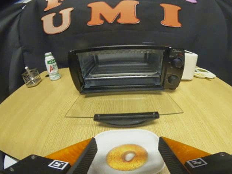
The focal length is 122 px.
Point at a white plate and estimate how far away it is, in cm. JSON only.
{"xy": [112, 141], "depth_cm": 24.5}
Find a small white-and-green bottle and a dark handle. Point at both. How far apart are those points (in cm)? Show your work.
Small white-and-green bottle: pixel (52, 66), depth ~ 53.4 cm
Dark handle: pixel (126, 117), depth ~ 25.7 cm
Difference across the image ~ 46.2 cm
Depth difference = 53.4 - 25.7 = 27.7 cm
Straight-line distance = sqrt(difference across the image**2 + depth difference**2) = sqrt(46.2**2 + 27.7**2) = 53.9 cm
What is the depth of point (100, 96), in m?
0.409
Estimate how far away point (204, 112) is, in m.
0.323
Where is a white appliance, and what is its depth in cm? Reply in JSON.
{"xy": [189, 65], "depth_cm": 46.0}
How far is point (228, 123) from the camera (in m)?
0.267
